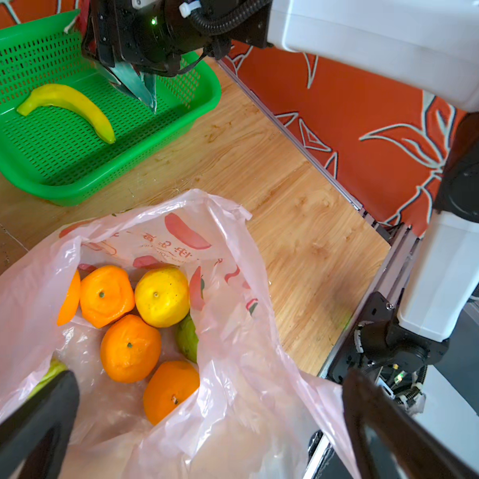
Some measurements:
**With the photo rotated by one half turn, is the curved yellow banana to the right or left of the orange @ (131, 343)?
A) left B) right**
B)

**If a tape measure were stretched from the curved yellow banana to the orange @ (131, 343), which way would it unroll in the image, left or right?
A) right B) left**
A)

**With a dark bar growing down from the image's top, would the curved yellow banana stay uncovered longer than the orange @ (131, 343)?
A) no B) yes**
A)

